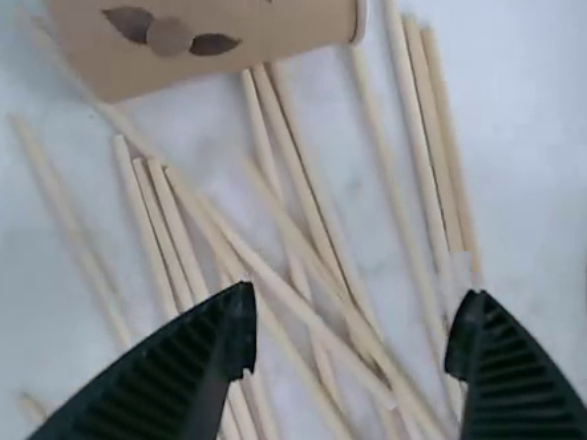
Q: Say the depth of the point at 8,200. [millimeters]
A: I'd estimate 210 mm.
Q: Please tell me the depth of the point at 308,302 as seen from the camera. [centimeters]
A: 21.8 cm, roughly.
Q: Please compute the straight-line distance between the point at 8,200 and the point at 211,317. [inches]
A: About 4.8 in.
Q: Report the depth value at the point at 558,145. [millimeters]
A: Its depth is about 231 mm.
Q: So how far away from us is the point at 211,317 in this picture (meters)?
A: The depth is 0.124 m.
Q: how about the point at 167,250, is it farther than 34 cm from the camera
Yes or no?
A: No
